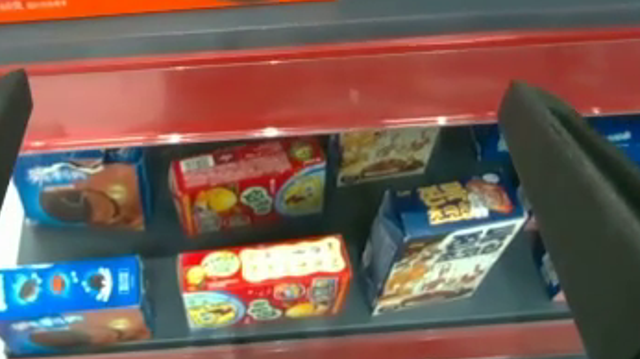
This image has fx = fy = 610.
### Point (19, 285) is how far from the camera?
Approximately 45.1 cm.

### Depth to point (326, 284), please.
Approximately 50.5 cm.

### Point (141, 161) vs point (95, 130): is the first one nearer the camera? True or false?
False.

